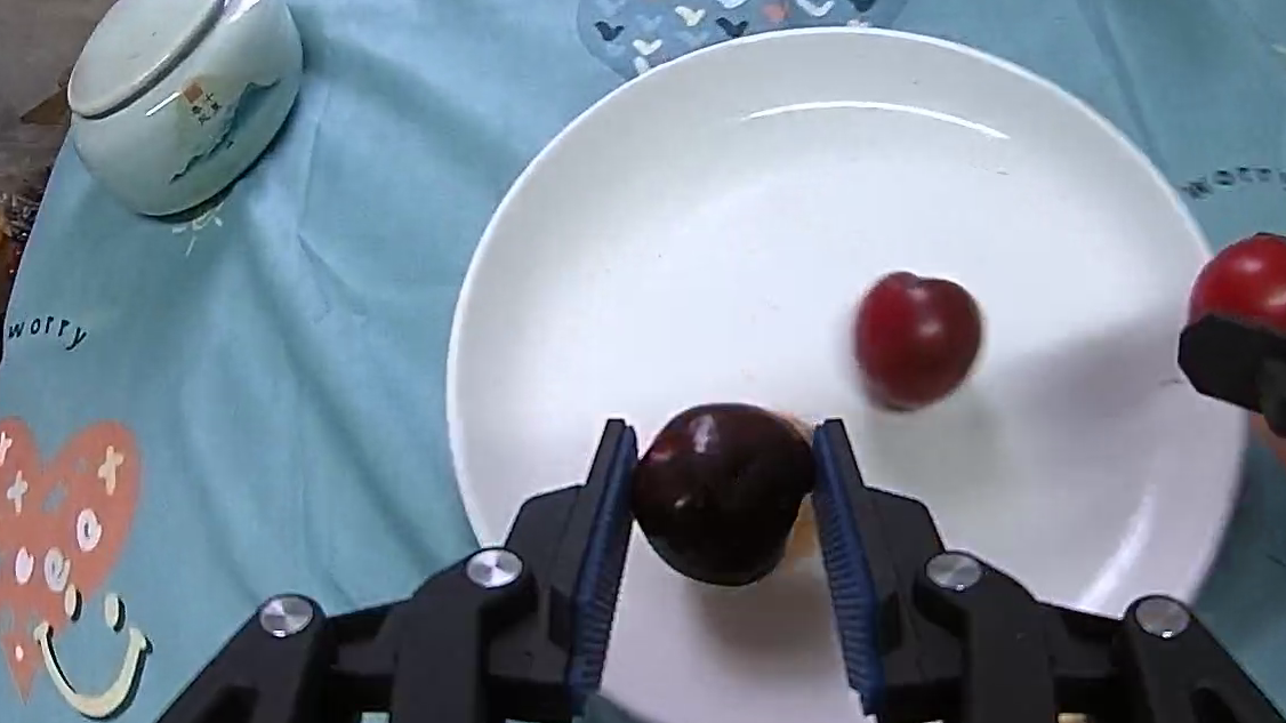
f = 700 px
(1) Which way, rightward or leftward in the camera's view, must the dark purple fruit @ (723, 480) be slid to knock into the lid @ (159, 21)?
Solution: leftward
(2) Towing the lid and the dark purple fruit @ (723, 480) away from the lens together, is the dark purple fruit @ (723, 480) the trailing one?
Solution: yes
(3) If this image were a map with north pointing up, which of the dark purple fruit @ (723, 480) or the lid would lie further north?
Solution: the lid
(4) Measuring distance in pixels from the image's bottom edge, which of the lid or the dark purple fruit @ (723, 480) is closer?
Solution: the dark purple fruit
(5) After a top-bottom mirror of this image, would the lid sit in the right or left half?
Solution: left
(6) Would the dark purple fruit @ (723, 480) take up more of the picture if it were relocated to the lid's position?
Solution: no
